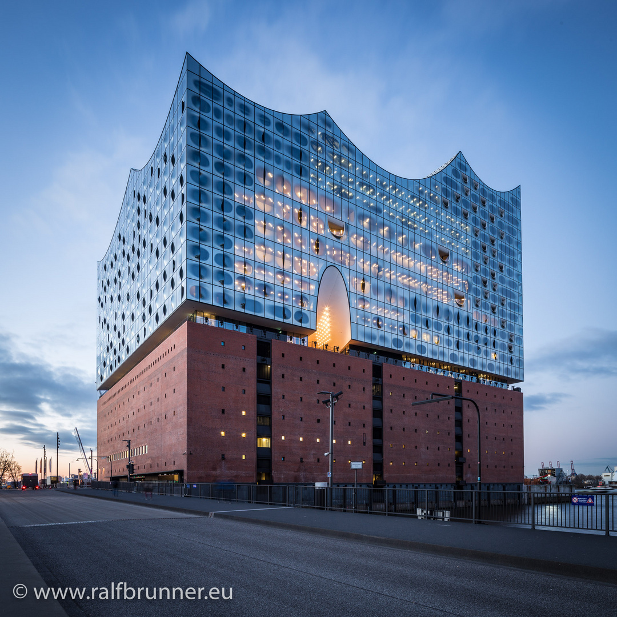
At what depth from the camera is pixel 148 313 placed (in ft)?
235

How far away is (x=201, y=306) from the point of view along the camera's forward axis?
193ft

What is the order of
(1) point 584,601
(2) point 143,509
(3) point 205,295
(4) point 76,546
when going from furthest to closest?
(3) point 205,295 > (2) point 143,509 > (4) point 76,546 > (1) point 584,601

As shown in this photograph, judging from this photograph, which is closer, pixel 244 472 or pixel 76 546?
pixel 76 546

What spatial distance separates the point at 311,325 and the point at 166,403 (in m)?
19.9

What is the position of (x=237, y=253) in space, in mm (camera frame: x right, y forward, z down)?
(-8232, 62031, -6315)

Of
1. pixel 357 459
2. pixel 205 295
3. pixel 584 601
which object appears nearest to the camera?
pixel 584 601

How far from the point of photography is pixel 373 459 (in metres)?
72.8

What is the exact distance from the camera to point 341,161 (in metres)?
77.6

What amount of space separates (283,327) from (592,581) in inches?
2259

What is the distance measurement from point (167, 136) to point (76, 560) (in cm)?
6354

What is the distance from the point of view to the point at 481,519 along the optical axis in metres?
18.6

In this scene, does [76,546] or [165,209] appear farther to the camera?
[165,209]

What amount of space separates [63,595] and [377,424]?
69.0 meters

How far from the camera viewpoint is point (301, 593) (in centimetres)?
805

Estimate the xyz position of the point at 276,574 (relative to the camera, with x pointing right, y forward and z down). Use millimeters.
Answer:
(-570, 9469, 4698)

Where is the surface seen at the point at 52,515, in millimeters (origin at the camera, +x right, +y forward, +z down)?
(-12228, 25578, 9883)

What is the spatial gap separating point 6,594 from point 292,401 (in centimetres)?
5742

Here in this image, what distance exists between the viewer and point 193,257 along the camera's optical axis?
58.3 m

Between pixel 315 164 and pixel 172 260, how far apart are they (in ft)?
80.9

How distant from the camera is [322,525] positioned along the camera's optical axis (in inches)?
691

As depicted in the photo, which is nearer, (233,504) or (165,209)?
(233,504)

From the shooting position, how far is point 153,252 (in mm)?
70625
